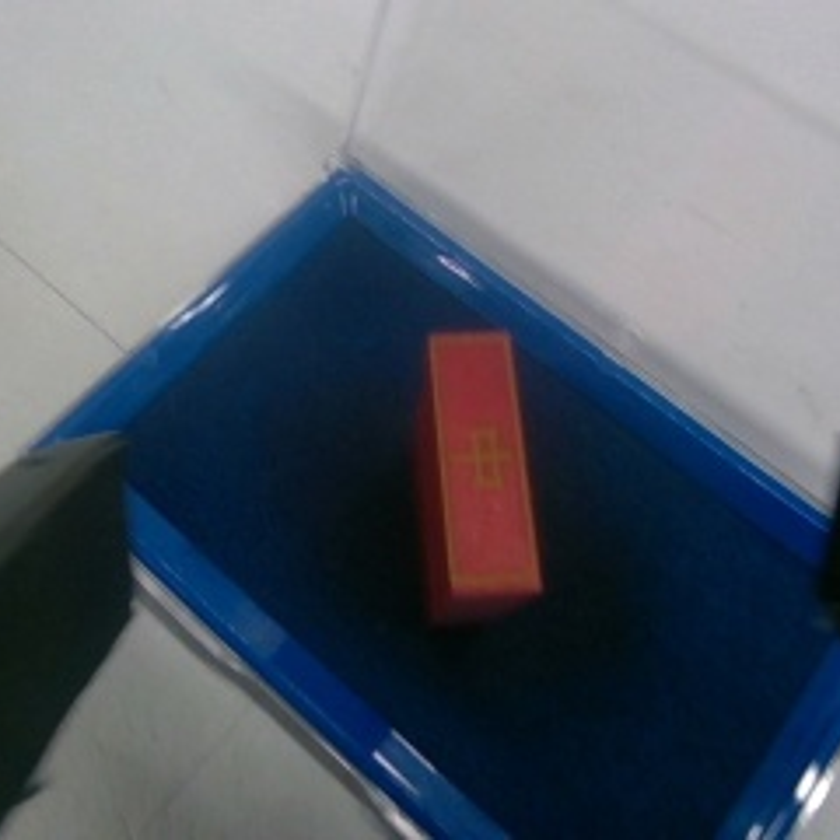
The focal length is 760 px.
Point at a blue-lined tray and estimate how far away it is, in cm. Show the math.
Position in the image: (635, 712)
Endpoints: (335, 746), (619, 368)
Span in pixels = sqrt((619 - 335)^2 + (746 - 368)^2) = 473 px
True span: about 8.0 cm
Depth = focal length * true span / span in pixels = 760 * 8.0 / 473 = 12.9 cm
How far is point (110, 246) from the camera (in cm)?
16.4
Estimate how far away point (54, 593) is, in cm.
7.4
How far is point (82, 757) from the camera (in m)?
0.129
